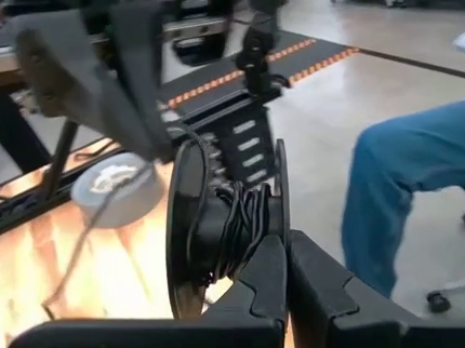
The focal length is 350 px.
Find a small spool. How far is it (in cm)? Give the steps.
Pixel: (136, 198)
Opposite edges: (81, 209), (156, 172)
Apparent size = √((156 - 81)² + (209 - 172)²) = 84 px
True size ≈ 12.4 cm
Distance from the camera = focal length · true size / apparent size = 350 · 12.4 / 84 = 51.7 cm
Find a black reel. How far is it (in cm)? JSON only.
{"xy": [209, 256], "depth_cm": 12.4}
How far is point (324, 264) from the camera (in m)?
0.08
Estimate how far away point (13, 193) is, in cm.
67.7
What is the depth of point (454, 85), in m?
2.03
